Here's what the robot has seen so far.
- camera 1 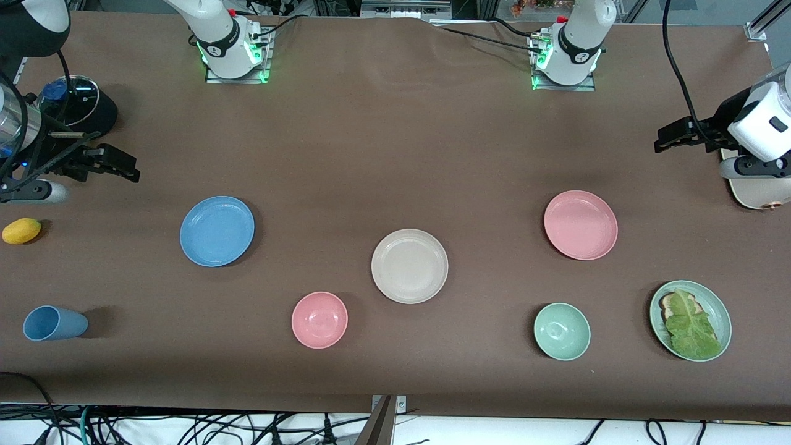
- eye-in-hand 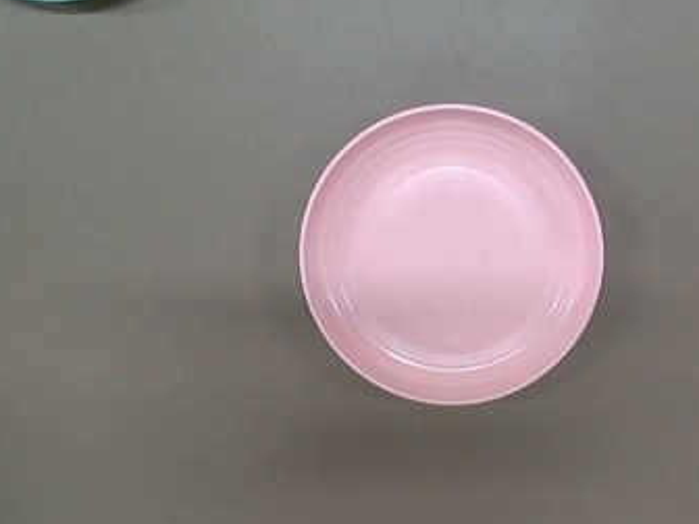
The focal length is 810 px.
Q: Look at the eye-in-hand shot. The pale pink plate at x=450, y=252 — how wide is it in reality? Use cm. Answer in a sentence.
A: Side to side, the width of the pale pink plate at x=450, y=252 is about 19.8 cm.
